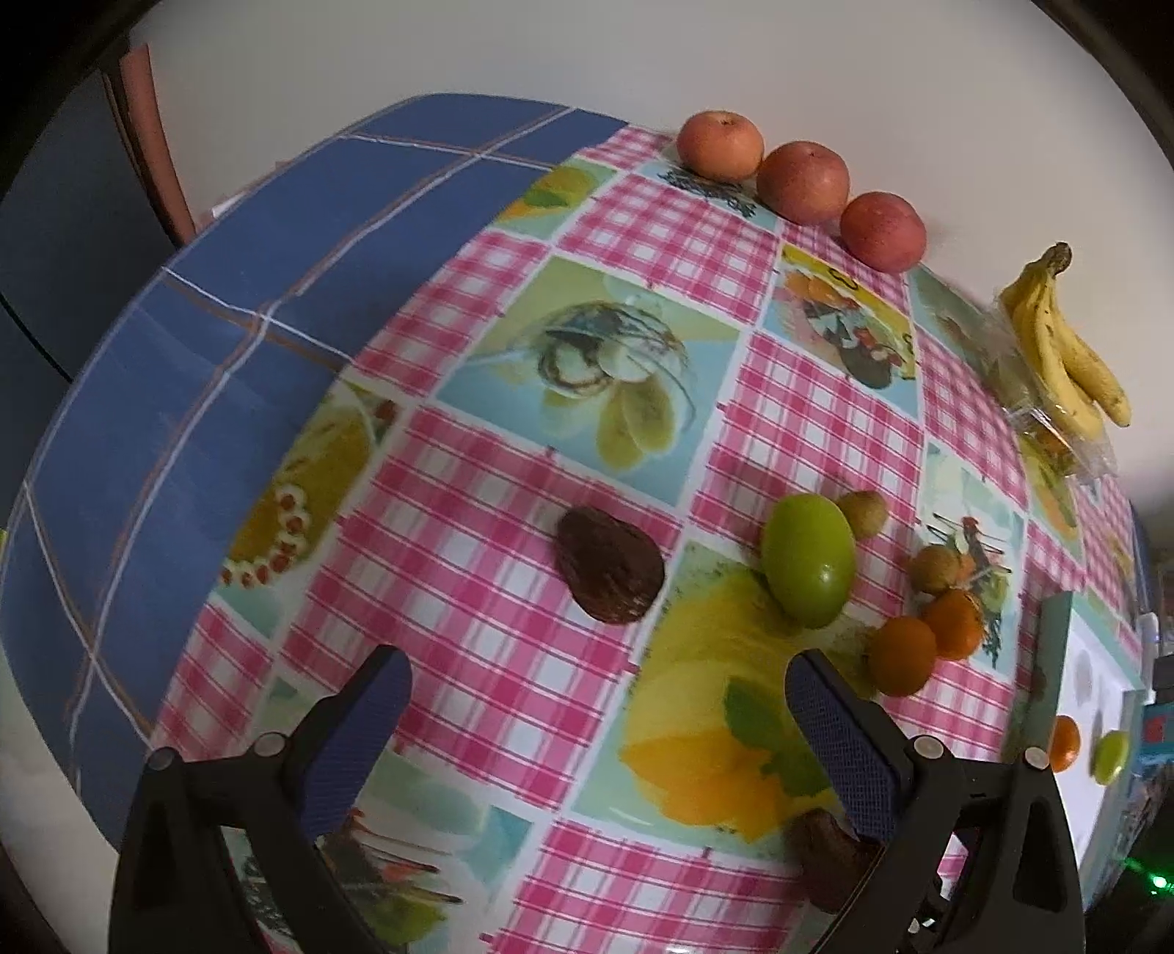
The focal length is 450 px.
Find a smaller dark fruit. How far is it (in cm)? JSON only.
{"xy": [608, 568], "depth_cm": 14.0}
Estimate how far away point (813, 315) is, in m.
0.233
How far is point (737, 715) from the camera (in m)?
0.156
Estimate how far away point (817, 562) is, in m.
0.148
